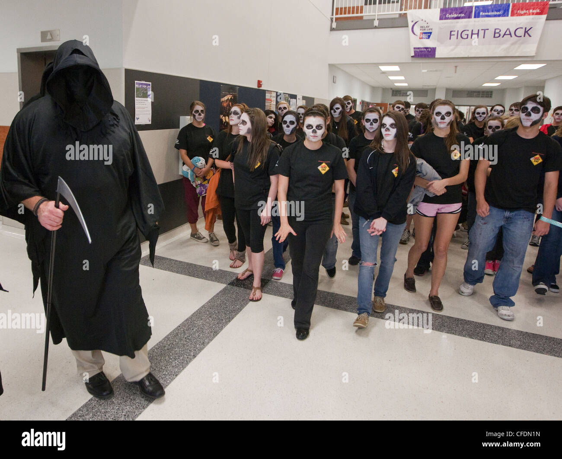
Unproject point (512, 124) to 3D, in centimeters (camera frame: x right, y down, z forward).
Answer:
(189, -85, 316)

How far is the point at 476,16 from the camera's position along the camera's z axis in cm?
734

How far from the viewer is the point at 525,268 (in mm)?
4164

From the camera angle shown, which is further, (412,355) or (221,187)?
(221,187)

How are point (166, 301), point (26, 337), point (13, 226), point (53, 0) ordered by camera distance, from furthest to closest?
point (13, 226) → point (53, 0) → point (166, 301) → point (26, 337)

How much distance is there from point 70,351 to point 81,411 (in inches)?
23.0

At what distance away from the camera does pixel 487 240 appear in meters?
3.12

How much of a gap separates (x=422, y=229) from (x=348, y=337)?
1.11 meters

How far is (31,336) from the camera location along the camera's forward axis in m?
2.53

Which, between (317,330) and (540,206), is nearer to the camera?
(317,330)

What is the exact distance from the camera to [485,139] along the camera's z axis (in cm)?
302

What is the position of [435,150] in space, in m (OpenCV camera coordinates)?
(1.17, -0.60, 2.95)

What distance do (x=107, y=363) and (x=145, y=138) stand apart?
2.39 metres

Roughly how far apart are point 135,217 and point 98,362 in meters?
0.80

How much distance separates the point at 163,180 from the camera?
4.29 m

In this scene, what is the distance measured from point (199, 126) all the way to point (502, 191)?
305 centimetres

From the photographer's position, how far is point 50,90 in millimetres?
1605

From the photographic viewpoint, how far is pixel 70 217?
174 centimetres

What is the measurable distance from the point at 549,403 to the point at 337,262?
2.27 m

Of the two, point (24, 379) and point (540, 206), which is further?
point (540, 206)

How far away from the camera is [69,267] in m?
1.79

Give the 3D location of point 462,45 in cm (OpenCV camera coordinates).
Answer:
(355, -360, 759)

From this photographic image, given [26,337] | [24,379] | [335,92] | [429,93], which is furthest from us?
[429,93]
